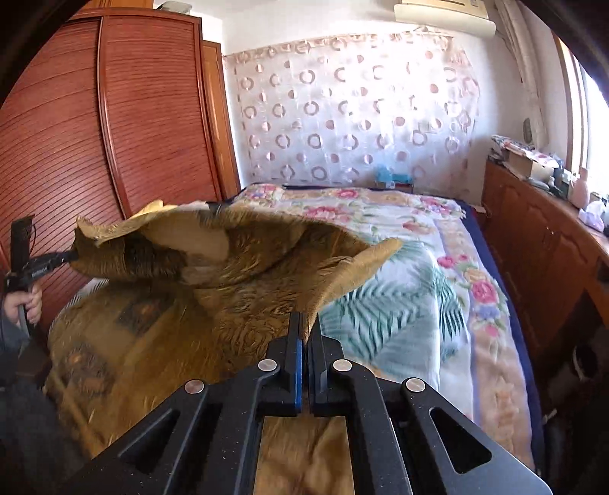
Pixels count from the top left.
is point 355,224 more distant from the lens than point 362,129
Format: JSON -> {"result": false}
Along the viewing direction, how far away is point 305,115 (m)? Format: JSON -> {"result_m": 1.791}
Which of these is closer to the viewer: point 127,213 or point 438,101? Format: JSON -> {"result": "point 127,213"}
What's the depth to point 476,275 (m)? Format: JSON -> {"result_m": 0.635}
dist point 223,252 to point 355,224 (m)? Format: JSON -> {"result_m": 0.891}
